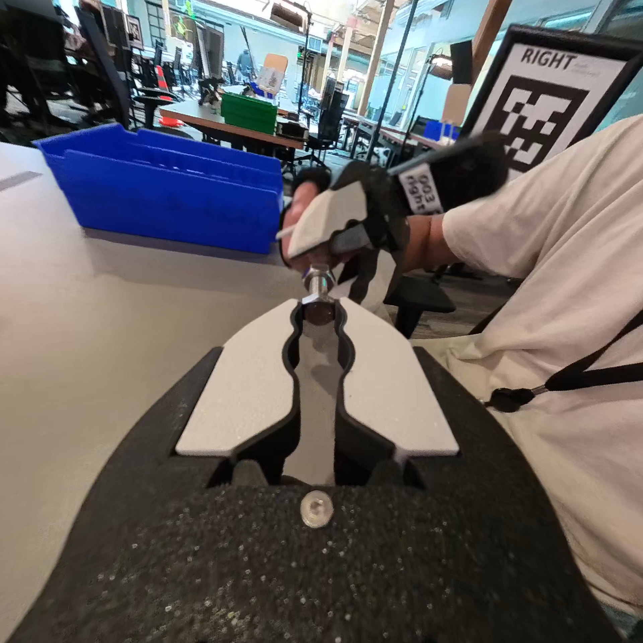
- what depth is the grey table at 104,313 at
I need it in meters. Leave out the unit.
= 0.277
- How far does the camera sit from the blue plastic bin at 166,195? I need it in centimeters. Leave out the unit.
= 35.8
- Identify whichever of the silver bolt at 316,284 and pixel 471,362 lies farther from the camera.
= pixel 471,362
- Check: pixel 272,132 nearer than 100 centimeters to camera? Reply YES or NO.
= NO.
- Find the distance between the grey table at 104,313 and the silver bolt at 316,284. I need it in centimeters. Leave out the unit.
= 26.0
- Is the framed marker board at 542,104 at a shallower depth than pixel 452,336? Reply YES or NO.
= YES.
